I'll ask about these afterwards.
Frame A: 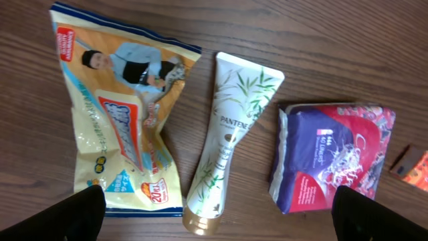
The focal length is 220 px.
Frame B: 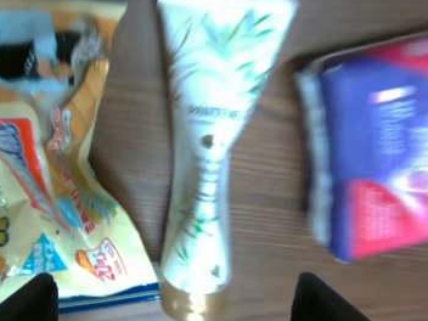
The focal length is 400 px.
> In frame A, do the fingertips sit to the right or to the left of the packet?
Left
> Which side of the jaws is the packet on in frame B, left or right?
Right
